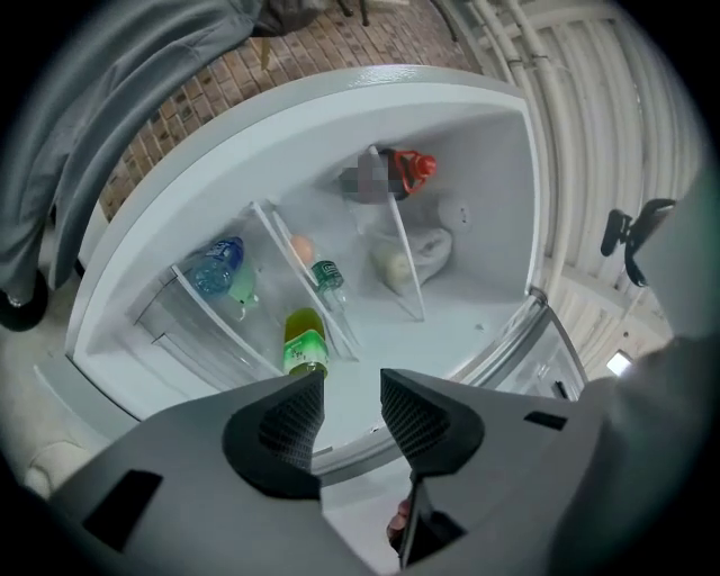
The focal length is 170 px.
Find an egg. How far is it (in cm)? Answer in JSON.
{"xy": [304, 246], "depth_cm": 28.3}
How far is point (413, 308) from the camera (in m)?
0.481
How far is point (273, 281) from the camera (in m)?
0.526
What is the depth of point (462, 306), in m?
0.412
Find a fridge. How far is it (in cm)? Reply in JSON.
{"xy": [461, 342], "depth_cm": 34.3}
